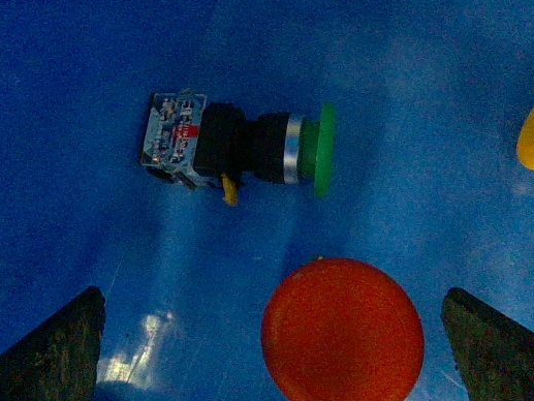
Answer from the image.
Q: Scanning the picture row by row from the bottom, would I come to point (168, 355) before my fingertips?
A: yes
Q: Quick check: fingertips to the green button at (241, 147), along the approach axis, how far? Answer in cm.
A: 8.2
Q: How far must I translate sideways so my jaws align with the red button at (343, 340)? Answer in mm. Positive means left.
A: -15
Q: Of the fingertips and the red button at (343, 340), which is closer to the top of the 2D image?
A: the fingertips
